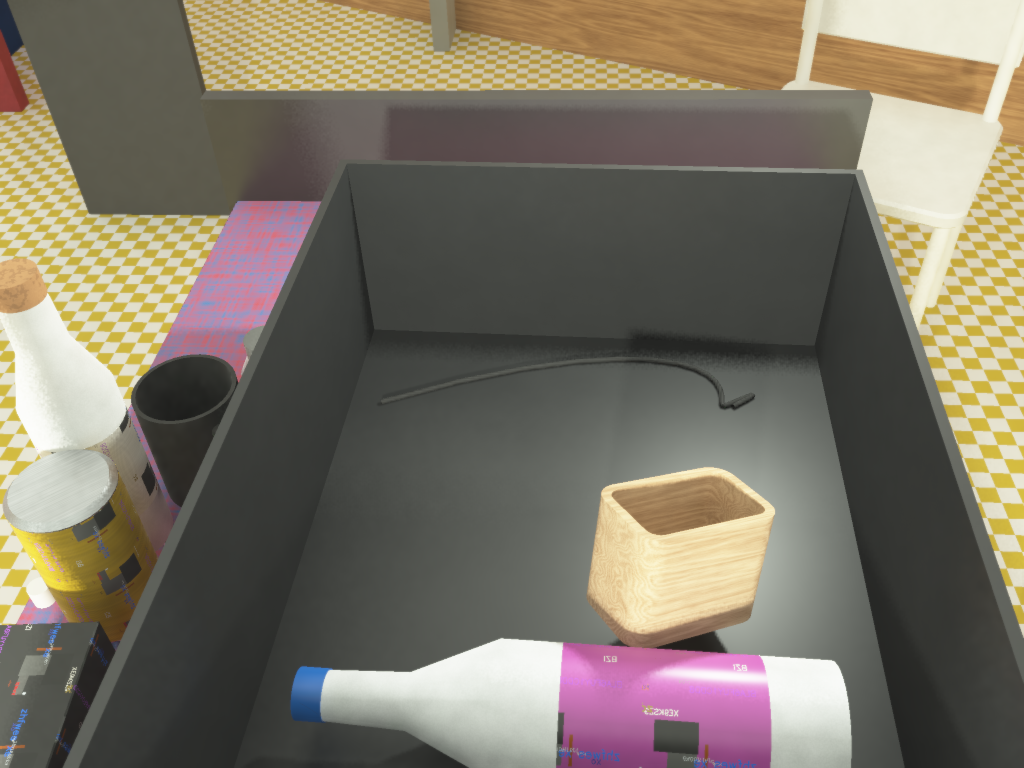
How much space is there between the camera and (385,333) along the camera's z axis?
853 mm

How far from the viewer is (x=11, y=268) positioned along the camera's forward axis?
0.545 m

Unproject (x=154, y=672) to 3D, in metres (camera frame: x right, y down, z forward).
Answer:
(-0.169, 0.137, 0.451)

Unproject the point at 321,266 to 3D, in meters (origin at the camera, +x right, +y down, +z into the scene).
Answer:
(-0.138, -0.085, 0.690)

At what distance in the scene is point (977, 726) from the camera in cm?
44.7

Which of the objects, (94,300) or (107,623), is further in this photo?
(94,300)

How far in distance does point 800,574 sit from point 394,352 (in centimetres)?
38.6

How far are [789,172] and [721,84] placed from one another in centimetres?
253.6

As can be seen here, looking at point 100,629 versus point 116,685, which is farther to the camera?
point 100,629

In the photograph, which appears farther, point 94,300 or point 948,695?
point 94,300

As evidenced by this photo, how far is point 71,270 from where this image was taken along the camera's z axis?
2.411 m

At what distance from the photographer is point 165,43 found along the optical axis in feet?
7.411

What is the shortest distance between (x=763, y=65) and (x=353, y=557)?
2.706 meters

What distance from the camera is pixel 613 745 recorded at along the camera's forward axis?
496 mm

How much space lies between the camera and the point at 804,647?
605mm

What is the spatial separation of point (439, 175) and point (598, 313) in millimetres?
183

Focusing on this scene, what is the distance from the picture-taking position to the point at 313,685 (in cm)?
53.8
